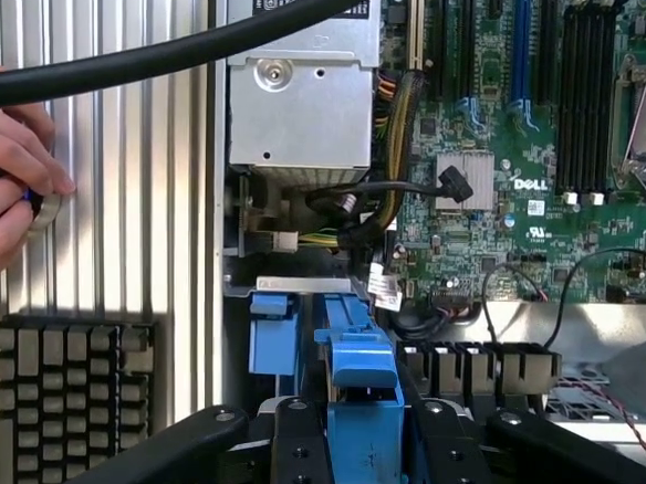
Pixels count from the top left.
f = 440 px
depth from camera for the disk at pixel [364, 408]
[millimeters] The camera is 111mm from the disk at pixel [364, 408].
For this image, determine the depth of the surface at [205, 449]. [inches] Somewhere near 3.6in.
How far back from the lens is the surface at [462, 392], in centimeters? Depth: 27.4cm.
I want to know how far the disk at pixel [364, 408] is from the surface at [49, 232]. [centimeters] Estimated: 35.4cm.
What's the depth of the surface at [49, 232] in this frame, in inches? Around 14.3in.
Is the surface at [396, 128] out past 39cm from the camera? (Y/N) N
